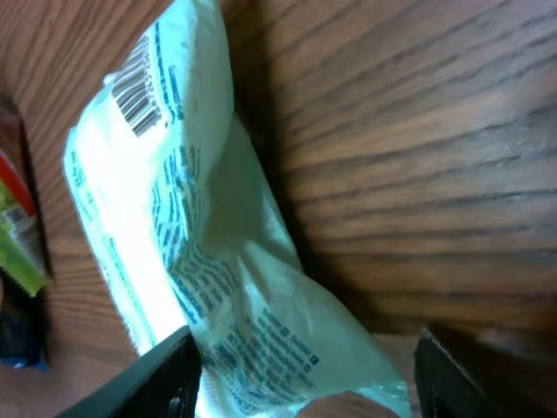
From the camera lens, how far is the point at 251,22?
11.1cm

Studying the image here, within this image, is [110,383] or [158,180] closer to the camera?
[110,383]

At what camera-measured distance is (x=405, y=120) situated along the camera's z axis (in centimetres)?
8.7

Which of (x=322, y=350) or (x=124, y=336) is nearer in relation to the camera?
(x=322, y=350)

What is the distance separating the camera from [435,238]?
88 millimetres

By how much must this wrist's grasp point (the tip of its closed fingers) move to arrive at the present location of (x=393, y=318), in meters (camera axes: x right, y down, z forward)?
(0.024, -0.005, 0.005)

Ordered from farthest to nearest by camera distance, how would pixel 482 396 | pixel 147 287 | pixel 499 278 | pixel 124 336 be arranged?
1. pixel 124 336
2. pixel 147 287
3. pixel 499 278
4. pixel 482 396

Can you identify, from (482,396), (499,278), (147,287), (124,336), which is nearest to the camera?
(482,396)

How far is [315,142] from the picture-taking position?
0.344 feet

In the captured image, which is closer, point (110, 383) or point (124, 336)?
point (110, 383)

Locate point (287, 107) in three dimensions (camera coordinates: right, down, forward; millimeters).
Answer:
(3, -29, 109)

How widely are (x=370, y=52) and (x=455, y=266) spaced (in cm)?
5.5

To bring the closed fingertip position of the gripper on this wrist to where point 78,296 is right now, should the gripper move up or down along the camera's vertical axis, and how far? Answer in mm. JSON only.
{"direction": "down", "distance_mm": 21}

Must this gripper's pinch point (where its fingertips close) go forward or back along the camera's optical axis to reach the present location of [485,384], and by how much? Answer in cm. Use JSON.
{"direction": "back", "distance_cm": 3.4}

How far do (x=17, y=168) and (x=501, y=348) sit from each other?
0.270 meters

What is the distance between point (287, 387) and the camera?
0.088 metres

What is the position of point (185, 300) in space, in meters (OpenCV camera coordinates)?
(-0.021, 0.021, 0.089)

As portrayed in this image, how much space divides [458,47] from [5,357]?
0.335 metres

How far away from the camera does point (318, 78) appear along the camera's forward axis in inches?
3.93

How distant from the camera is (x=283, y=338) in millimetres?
88

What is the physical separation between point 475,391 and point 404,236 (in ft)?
0.134

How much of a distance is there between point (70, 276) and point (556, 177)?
0.862ft

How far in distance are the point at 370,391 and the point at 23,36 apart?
0.248 m

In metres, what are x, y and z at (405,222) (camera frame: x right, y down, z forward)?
(0.032, 0.003, 0.092)

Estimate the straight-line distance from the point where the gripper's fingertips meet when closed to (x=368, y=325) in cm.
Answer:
2.2

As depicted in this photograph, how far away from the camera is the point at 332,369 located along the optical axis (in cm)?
8.7

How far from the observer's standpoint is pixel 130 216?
0.333 feet
